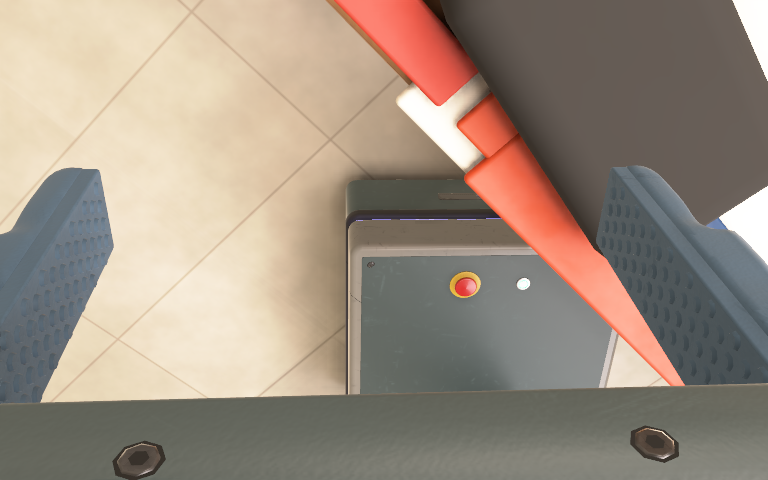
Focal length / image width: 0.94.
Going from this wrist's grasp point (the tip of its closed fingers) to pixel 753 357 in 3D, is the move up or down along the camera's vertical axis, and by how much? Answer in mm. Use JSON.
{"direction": "down", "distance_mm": 25}

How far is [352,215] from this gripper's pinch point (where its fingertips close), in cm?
98.2

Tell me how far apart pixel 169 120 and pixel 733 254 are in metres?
1.183

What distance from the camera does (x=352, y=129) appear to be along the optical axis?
49.03 inches

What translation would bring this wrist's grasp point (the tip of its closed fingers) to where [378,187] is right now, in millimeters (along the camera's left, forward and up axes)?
(4, 1068, 82)

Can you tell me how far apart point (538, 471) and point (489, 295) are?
1065 mm

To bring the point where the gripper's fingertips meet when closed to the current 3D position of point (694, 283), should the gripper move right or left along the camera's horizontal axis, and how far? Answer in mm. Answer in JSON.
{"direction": "right", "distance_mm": 59}

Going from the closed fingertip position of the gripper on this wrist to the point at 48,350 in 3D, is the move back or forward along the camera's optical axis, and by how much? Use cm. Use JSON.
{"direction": "back", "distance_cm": 3.9}

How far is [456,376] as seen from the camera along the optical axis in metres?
1.200

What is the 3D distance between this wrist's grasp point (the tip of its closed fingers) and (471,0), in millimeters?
224

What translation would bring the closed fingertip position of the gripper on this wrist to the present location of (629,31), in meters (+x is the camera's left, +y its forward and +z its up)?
(-0.129, 0.202, 0.097)

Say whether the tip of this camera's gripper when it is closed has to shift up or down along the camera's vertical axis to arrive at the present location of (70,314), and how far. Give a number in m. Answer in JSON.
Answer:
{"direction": "down", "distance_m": 0.021}

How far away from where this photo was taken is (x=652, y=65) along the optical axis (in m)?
0.375

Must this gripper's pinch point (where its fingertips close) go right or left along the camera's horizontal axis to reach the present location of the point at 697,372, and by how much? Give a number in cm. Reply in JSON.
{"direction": "right", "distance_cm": 5.9}

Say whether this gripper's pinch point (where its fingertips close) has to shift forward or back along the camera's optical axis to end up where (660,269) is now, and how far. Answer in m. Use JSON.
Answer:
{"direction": "back", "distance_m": 0.027}

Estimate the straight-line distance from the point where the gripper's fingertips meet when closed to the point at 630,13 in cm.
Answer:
25.8

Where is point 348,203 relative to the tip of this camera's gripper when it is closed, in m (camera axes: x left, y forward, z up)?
(0.053, 1.034, 0.053)

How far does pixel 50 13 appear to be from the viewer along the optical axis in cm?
111.7

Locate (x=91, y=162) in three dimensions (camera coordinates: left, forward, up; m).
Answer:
(0.501, 1.244, 0.133)
